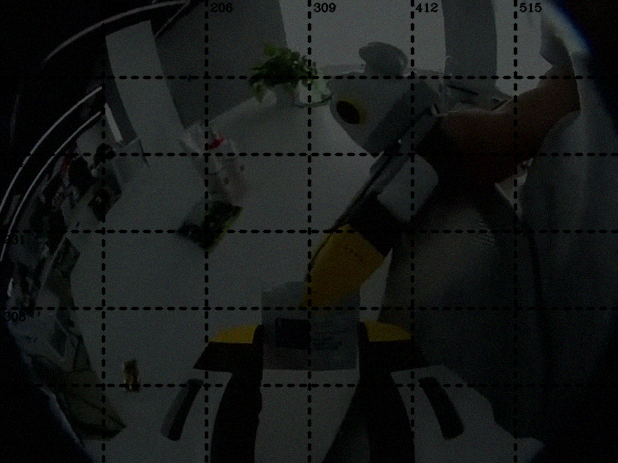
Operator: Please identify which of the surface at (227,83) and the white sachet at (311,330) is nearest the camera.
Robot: The white sachet at (311,330)
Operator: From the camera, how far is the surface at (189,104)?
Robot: 91.2 in
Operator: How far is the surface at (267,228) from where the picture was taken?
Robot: 13.9 in
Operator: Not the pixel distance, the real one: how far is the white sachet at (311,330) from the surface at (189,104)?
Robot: 140.4 in
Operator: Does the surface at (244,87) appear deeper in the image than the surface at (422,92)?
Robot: Yes
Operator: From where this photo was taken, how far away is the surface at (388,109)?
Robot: 4.4 in
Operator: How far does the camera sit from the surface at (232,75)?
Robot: 79.8 in
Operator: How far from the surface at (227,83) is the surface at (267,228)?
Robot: 115.2 in
